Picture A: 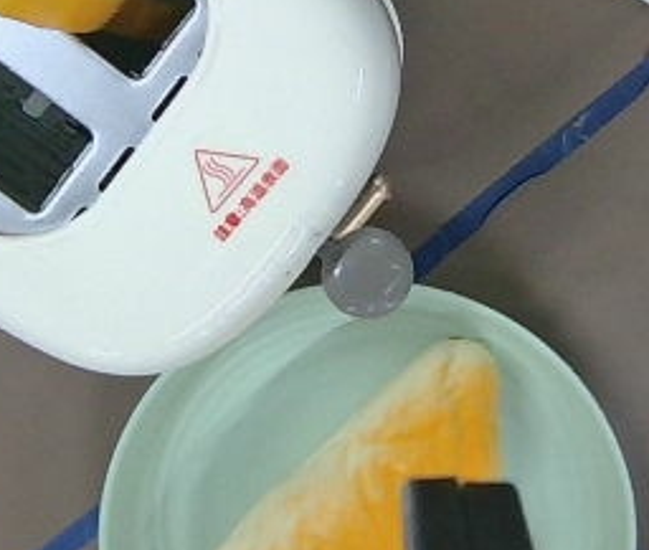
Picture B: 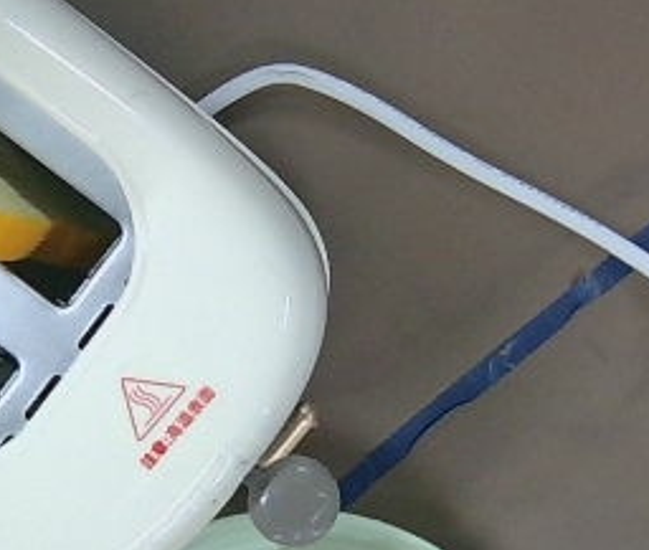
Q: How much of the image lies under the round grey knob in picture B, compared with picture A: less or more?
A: Less.
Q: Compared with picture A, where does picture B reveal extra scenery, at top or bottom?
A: Top.
